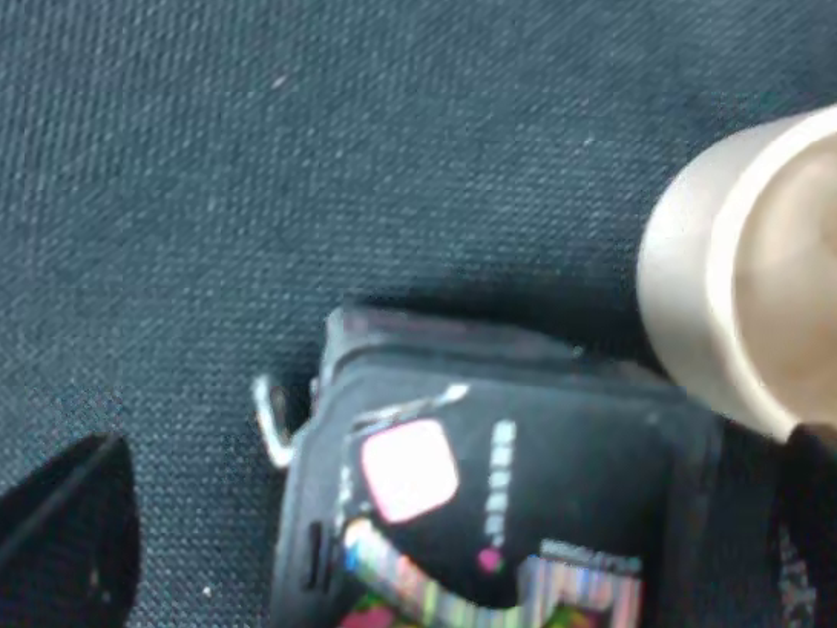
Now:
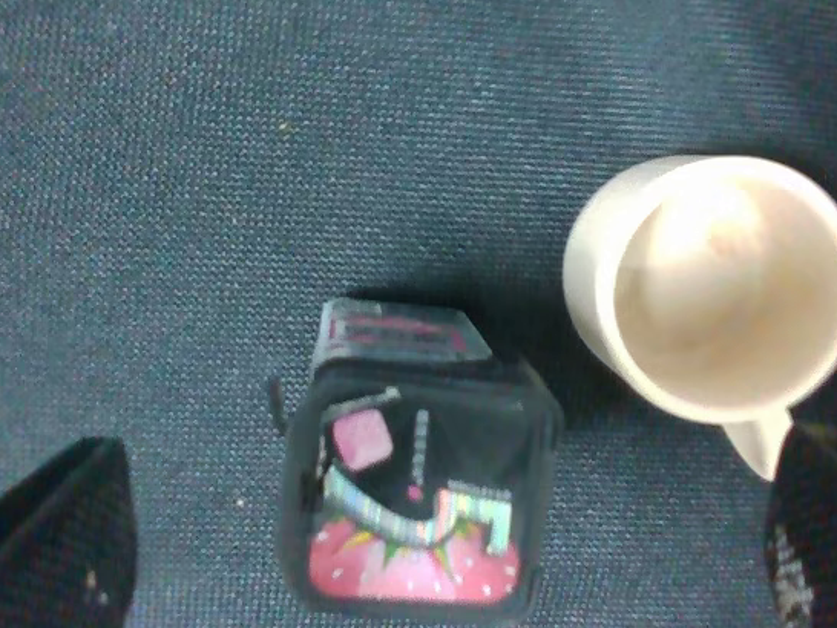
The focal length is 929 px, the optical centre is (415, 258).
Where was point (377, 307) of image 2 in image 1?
[402, 313]
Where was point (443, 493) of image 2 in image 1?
[535, 562]
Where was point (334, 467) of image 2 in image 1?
[364, 517]
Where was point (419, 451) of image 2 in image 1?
[497, 490]
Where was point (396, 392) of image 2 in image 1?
[464, 391]
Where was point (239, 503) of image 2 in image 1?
[206, 591]
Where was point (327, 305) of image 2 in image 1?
[334, 311]
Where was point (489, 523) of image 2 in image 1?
[606, 611]
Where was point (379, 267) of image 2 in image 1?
[397, 270]
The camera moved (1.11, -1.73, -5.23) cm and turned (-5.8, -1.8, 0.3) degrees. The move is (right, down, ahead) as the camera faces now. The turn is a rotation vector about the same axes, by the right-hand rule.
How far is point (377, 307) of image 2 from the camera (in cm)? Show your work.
Match in image 1: (402, 313)
Lens distortion: small
Corrected for the turn = (402, 313) rotated by (5.8, 1.8, -0.3) degrees = (431, 219)
Disparity in y = 219 - 307 = -88 px
Pixels from centre = 219 - 258 = -39 px
Depth = (focal length * move down - pixels from centre * move ahead) / disparity = (929 * (-1.73) - (-39) * (-5.23)) / (-88) = (-1607.17 - 203.97) / (-88) = -1811.14 / (-88) = 20.6 cm
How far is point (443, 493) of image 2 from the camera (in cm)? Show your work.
Match in image 1: (535, 562)
Lens distortion: small
Corrected for the turn = (535, 562) rotated by (5.8, 1.8, -0.3) degrees = (562, 461)
Disparity in x = 562 - 443 = 119 px
Pixels from centre = 562 - 415 = 147 px
Depth = (focal length * move right - pixels from centre * move ahead) / disparity = (929 * 1.11 - 147 * (-5.23)) / 119 = (1031.19 - (-768.81)) / 119 = 1800 / 119 = 15.1 cm
